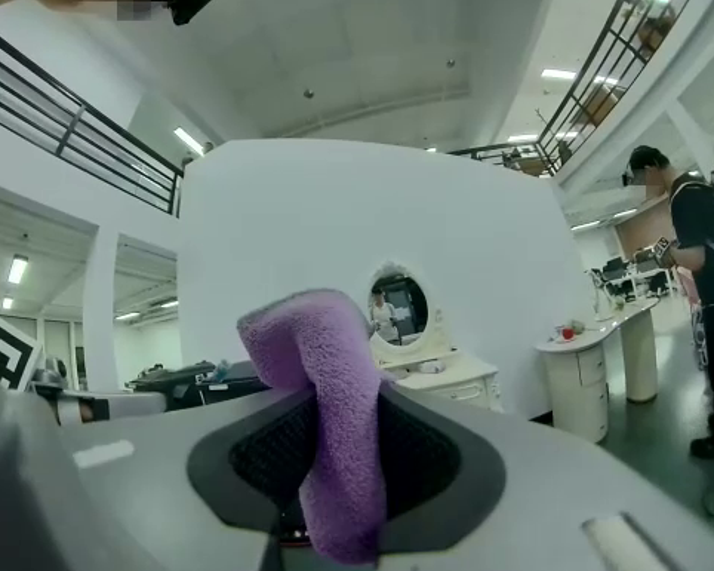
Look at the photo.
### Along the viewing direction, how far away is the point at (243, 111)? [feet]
12.2

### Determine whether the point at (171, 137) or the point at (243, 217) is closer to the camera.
point at (243, 217)

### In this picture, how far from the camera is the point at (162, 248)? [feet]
6.9

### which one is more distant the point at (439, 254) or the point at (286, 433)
point at (439, 254)

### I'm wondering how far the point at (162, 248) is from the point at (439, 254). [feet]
9.7

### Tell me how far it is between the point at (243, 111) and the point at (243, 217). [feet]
11.9

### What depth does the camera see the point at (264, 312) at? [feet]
0.4

